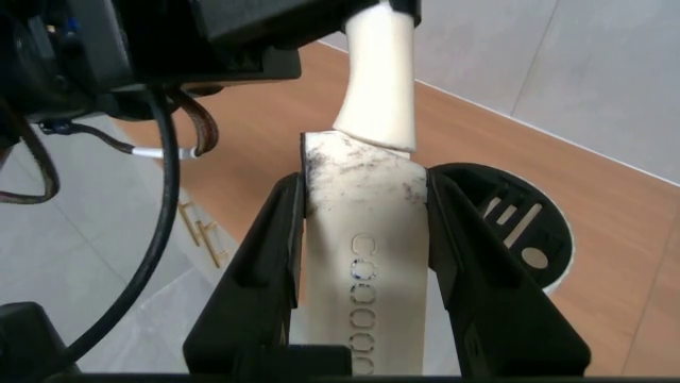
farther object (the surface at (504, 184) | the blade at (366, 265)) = The surface at (504, 184)
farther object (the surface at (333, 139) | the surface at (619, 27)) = The surface at (619, 27)
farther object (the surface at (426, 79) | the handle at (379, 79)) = The surface at (426, 79)
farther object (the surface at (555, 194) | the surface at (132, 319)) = The surface at (132, 319)
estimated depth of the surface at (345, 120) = 13.1 cm
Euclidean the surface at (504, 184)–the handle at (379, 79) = 23.1 cm
